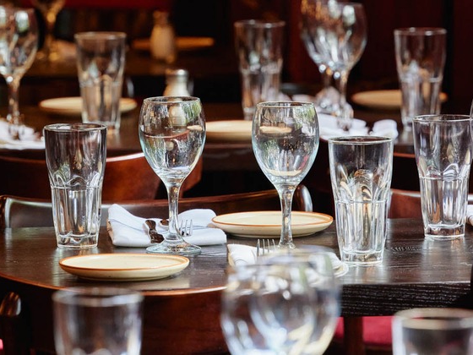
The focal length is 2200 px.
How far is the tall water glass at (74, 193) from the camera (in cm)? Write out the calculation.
Endpoints: (74, 123), (74, 249)
Actual size ~ 14.5 cm
Size in pixels = 249 - 123 = 126 px
Distance from the camera = focal length * actual size / size in pixels = 2200 * 14.5 / 126 = 253.2 cm
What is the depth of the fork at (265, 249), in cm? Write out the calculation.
Endpoints: (256, 248), (277, 248)
Actual size ~ 2.4 cm
Size in pixels = 277 - 256 = 21 px
Distance from the camera = focal length * actual size / size in pixels = 2200 * 2.4 / 21 = 251.4 cm
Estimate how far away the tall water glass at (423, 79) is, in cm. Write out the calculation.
Endpoints: (401, 28), (408, 131)
Actual size ~ 16.9 cm
Size in pixels = sqrt((408 - 401)**2 + (131 - 28)**2) = 103 px
Distance from the camera = focal length * actual size / size in pixels = 2200 * 16.9 / 103 = 361.0 cm
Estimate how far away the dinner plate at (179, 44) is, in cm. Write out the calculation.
Endpoints: (131, 45), (215, 43)
Actual size ~ 25.1 cm
Size in pixels = sqrt((215 - 131)**2 + (45 - 43)**2) = 84 px
Distance from the camera = focal length * actual size / size in pixels = 2200 * 25.1 / 84 = 657.4 cm
